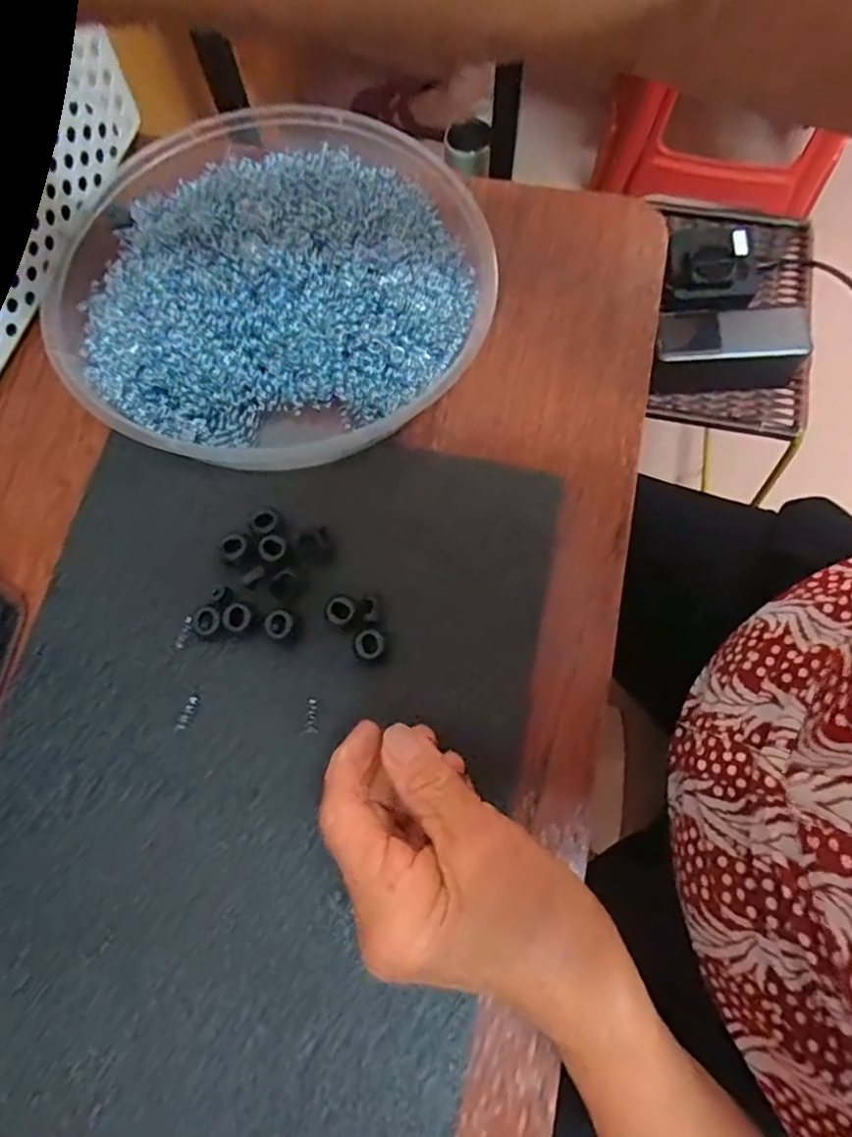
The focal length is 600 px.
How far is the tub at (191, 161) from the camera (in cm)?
33.2
